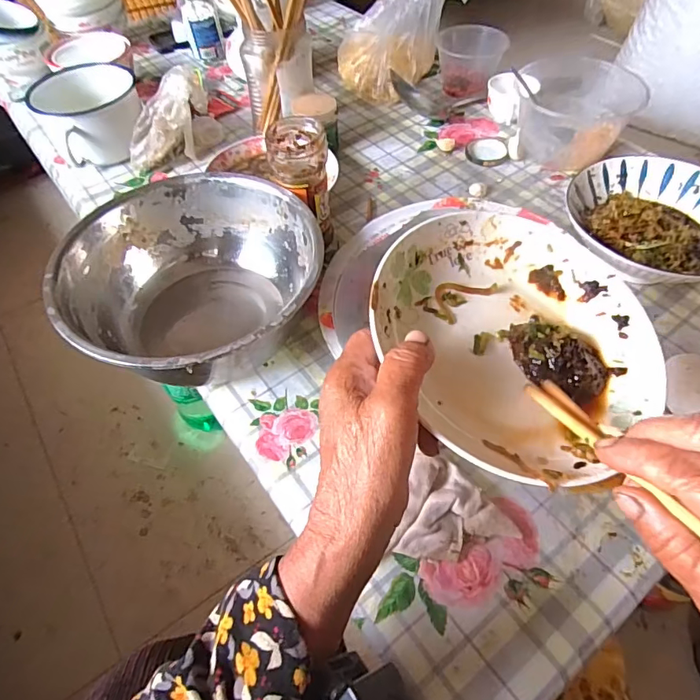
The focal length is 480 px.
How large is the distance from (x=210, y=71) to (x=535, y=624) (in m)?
0.952

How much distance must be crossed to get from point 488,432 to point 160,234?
1.423 ft

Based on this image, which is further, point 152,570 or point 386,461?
point 152,570

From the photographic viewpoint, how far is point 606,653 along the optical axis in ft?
1.681

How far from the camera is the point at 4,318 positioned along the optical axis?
1.112 meters

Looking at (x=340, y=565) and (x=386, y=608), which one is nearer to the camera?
(x=340, y=565)

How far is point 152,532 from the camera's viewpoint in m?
0.798

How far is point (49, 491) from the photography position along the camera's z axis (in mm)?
834

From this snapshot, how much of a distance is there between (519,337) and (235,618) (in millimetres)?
221

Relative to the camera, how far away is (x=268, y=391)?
0.472 metres

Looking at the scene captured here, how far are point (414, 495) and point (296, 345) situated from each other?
205 millimetres

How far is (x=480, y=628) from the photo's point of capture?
0.345 metres

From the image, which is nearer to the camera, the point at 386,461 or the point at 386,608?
the point at 386,461

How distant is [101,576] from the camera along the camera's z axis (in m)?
0.755

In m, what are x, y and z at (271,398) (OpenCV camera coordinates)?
(-0.076, 0.047, 0.467)

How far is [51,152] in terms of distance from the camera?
732 mm

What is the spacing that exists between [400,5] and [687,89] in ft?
3.113

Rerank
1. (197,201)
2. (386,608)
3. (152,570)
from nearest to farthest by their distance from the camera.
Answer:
(386,608) → (197,201) → (152,570)

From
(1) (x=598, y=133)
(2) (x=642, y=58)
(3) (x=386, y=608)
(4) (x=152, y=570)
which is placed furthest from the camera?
(2) (x=642, y=58)

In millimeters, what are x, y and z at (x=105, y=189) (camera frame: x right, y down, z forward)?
(-341, -224, 674)

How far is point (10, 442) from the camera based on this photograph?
2.919 ft

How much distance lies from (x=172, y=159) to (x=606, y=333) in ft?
2.077

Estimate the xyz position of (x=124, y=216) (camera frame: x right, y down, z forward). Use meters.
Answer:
(-0.238, -0.141, 0.510)
